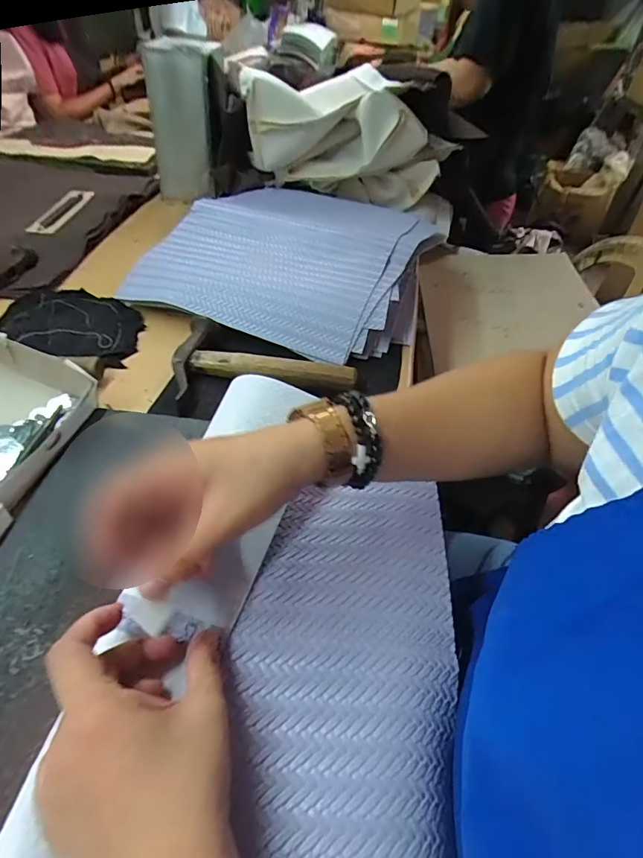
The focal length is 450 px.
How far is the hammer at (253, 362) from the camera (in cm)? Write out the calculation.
Edges: (175, 376), (355, 369)
Actual span parallel to the image plane ≈ 20.1 cm
Span in pixels = √((355 − 175)² + (376 − 369)²) = 180 px
Depth = focal length × actual span / span in pixels = 450 × 20.1 / 180 = 50.2 cm
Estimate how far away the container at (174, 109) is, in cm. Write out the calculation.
Edges: (179, 35), (173, 200)
Actual span parallel to the image plane ≈ 28.5 cm
Span in pixels = √((179 − 173)² + (200 − 35)²) = 165 px
Depth = focal length × actual span / span in pixels = 450 × 28.5 / 165 = 77.7 cm
